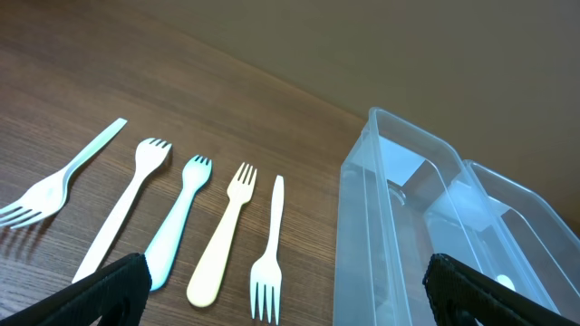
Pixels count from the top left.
**Question:** Still short of the pale white fork near x=41, y=203 after the jaws advance 14 centimetres straight ahead?
**Answer:** no

**Question:** How far does the pale white fork near x=41, y=203 sit to either side of the jaws, in cm? Use a full sentence.
**Answer:** The side offset from the fingertips to the pale white fork near x=41, y=203 works out to 18.3 centimetres to the left.

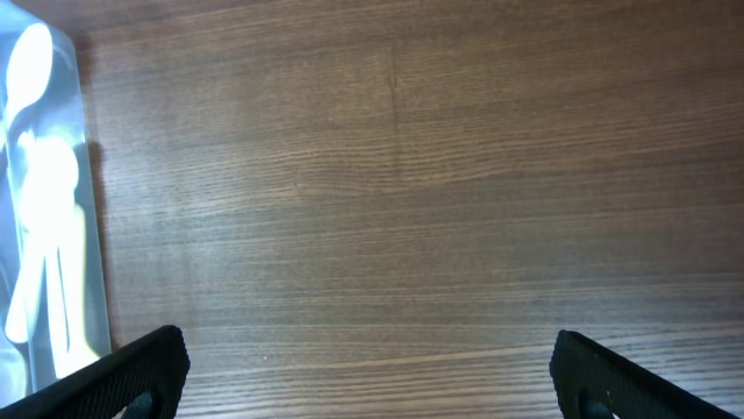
**Question:** Still short of the white spoon near x=29, y=63 after the jaws advance 10 centimetres straight ahead?
**Answer:** yes

**Question:** How far does the white spoon near x=29, y=63 sit to either side of the jaws, in cm? Use a full sentence.
**Answer:** The side offset from the fingertips to the white spoon near x=29, y=63 works out to 25.0 centimetres to the left.

